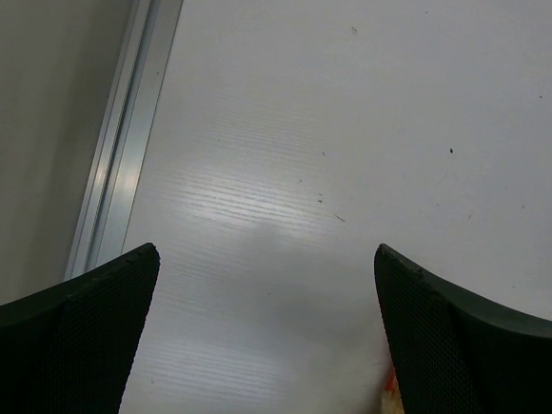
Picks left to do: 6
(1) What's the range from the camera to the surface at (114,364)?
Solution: 113 mm.
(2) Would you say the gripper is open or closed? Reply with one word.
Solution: Open
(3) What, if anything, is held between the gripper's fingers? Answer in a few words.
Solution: Nothing at all.
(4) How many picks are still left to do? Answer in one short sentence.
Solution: There are 6 picks left to do.
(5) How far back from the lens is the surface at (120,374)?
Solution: 117 mm.
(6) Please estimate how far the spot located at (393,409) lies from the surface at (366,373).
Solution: 41 mm.
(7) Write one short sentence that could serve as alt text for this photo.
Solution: Two dark gripper fingers reach over a scuffed pale surface with a metal strip along the left.
